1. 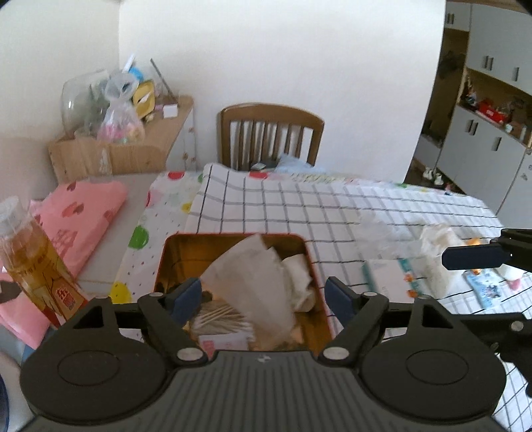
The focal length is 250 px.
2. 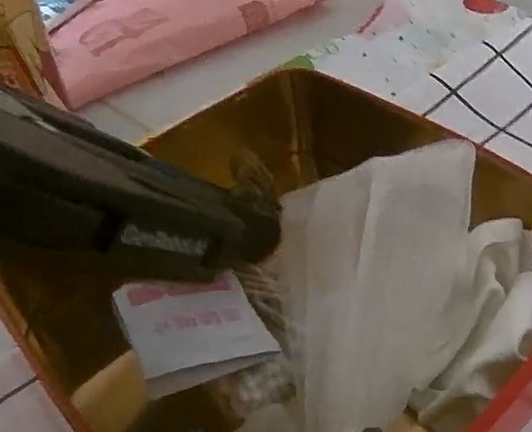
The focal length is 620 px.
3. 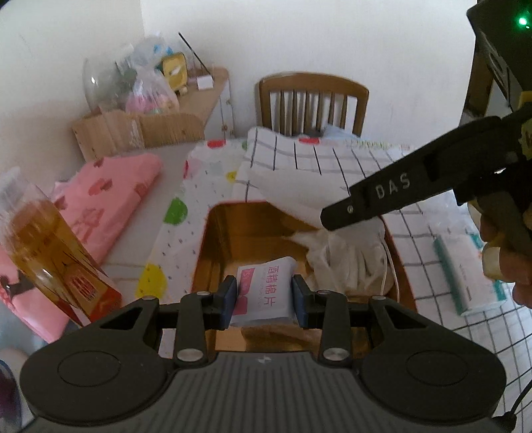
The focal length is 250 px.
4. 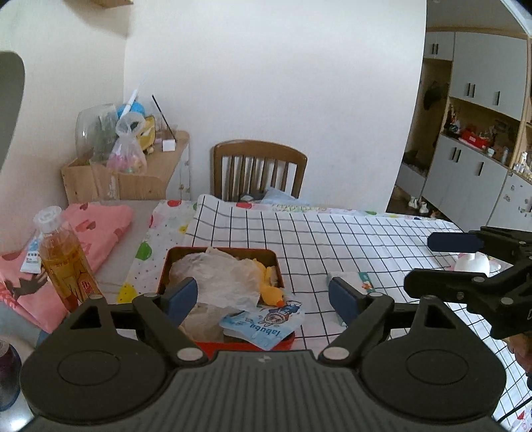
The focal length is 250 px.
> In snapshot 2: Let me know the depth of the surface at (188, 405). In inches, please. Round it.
Approximately 9 inches
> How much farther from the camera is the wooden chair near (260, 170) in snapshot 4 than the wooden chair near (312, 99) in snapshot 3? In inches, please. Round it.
11 inches
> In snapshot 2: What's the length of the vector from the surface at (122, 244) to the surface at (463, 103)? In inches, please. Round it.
Approximately 12 inches
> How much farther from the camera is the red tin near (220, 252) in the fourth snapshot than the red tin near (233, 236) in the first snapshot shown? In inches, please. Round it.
3 inches
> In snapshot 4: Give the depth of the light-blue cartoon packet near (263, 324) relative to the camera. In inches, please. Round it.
Approximately 11 inches
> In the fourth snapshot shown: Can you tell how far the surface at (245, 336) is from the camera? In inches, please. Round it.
Approximately 11 inches
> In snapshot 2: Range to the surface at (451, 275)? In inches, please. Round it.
Approximately 9 inches
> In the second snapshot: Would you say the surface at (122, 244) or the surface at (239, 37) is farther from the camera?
The surface at (239, 37)
